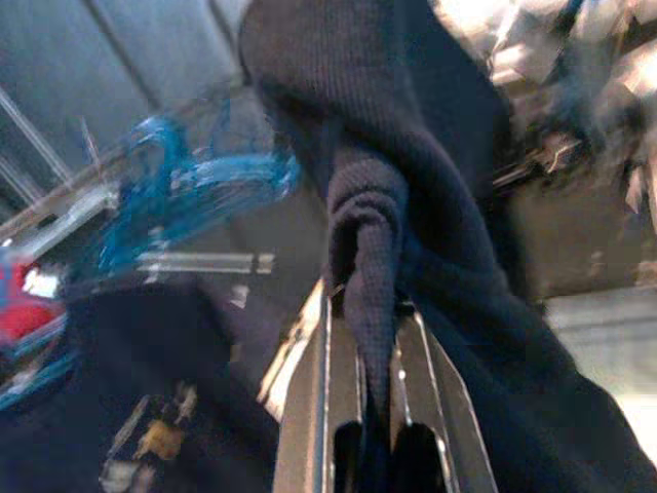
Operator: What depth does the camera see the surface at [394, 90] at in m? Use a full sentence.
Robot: The surface at [394, 90] has a depth from the camera of 0.086 metres.
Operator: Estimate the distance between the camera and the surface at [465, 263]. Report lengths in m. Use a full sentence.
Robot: The distance from the camera to the surface at [465, 263] is 0.105 metres.
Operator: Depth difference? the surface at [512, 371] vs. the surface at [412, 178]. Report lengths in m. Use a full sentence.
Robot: The depth offset of the surface at [512, 371] relative to the surface at [412, 178] is 0.026 metres.
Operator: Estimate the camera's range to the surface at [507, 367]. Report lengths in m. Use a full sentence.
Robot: As far as I can tell, the surface at [507, 367] is 0.115 metres from the camera.
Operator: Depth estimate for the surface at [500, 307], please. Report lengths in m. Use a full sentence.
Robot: Looking through the camera, the surface at [500, 307] is about 0.110 metres away.
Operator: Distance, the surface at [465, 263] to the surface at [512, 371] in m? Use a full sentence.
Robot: Taking depth into account, the surface at [465, 263] and the surface at [512, 371] are 0.036 metres apart.
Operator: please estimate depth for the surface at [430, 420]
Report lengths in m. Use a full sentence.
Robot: The distance from the camera to the surface at [430, 420] is 0.064 metres.
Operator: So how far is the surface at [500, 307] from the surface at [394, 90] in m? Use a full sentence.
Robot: The distance separating the surface at [500, 307] and the surface at [394, 90] is roughly 0.062 metres.
